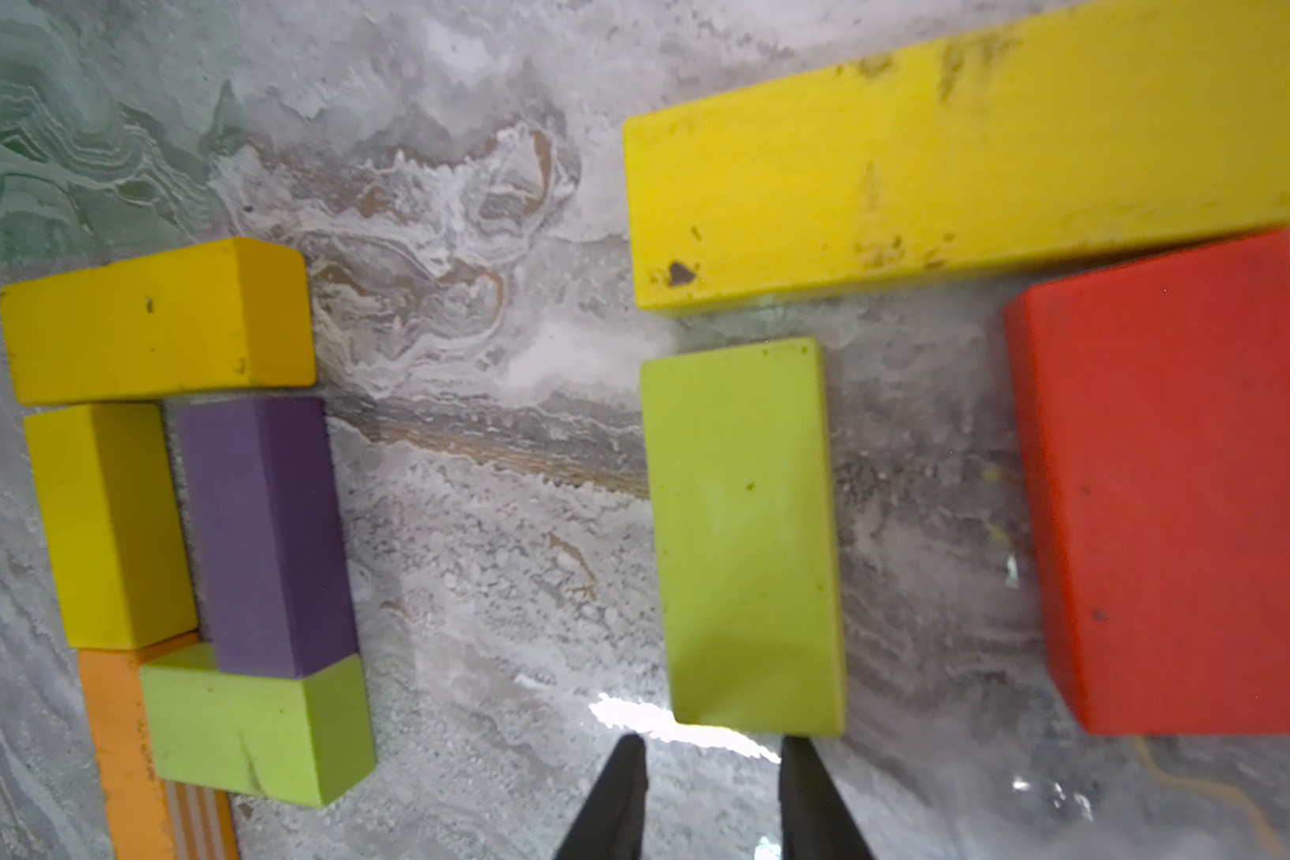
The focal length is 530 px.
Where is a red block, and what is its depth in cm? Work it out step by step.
Position in the image: (1160, 359)
Opposite edges: (1149, 259), (1197, 733)
Size in the image = sqrt((1197 - 1149)^2 + (733 - 259)^2) = 476 px
Actual size: about 5.9 cm
Depth = focal length * actual size / size in the image = 530 * 5.9 / 476 = 6.6 cm
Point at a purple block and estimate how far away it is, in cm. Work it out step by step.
Position in the image: (273, 576)
Opposite edges: (247, 398), (286, 677)
Size in the image = sqrt((286 - 247)^2 + (677 - 398)^2) = 282 px
Actual size: about 6.0 cm
Depth = focal length * actual size / size in the image = 530 * 6.0 / 282 = 11.3 cm
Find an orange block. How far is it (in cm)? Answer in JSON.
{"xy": [168, 821], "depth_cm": 14.4}
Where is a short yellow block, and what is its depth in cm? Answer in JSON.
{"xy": [100, 461], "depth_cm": 13.4}
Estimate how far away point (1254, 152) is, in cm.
6.3
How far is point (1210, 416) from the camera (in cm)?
6.7
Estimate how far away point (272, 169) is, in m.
0.126
